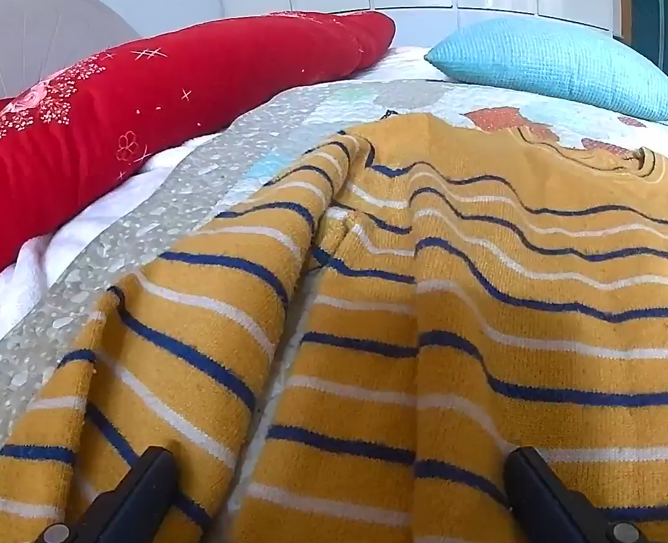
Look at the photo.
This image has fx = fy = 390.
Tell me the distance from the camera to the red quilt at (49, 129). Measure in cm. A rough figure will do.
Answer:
27 centimetres
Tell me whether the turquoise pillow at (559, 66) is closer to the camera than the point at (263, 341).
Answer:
Nope
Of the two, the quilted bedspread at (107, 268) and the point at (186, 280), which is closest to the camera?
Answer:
The point at (186, 280)
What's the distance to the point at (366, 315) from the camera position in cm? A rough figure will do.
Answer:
14 centimetres
